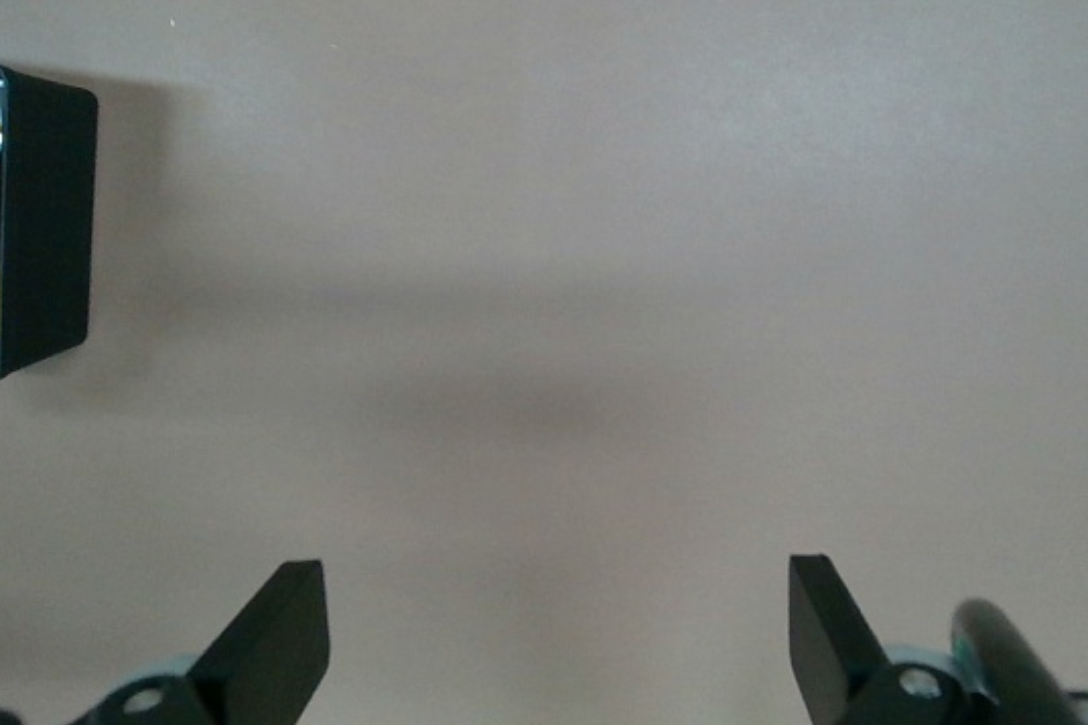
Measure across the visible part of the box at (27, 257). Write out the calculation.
Physical size ≈ 22.6 cm
Endpoints: (27, 76), (27, 366)
Apparent size = 366 - 76 = 290 px
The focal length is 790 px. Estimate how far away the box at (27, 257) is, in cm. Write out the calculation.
Distance = focal length · physical size / apparent size = 790 · 22.6 / 290 = 61.6 cm
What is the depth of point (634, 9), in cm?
61.0
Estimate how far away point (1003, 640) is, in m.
0.105
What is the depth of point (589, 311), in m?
0.644
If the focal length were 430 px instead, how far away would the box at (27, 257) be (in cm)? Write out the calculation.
Distance = focal length · physical size / apparent size = 430 · 22.6 / 290 = 33.5 cm
